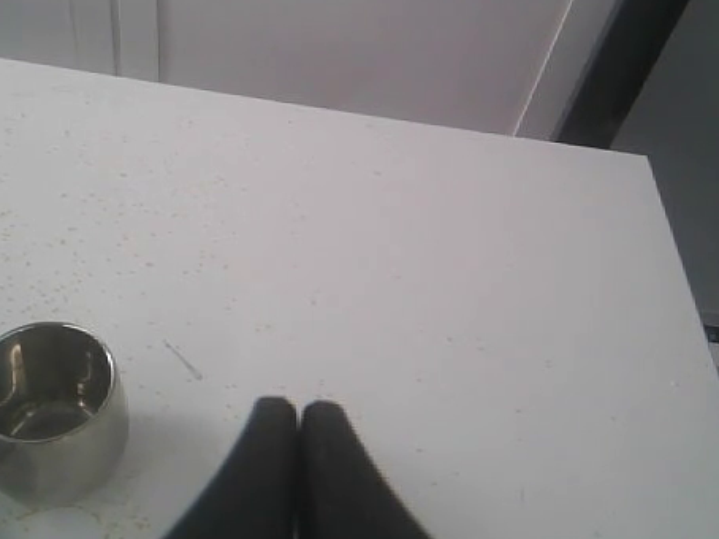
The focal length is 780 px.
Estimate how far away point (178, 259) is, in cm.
52.8
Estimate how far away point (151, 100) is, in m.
0.640
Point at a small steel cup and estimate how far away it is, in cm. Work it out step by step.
Pixel: (45, 397)
Edges: (38, 324), (58, 504)
Apparent size = √((58 − 38)² + (504 − 324)²) = 181 px
Actual size ≈ 8.9 cm
Depth = focal length × actual size ÷ apparent size = 780 × 8.9 ÷ 181 = 38.4 cm
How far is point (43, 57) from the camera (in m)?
1.067
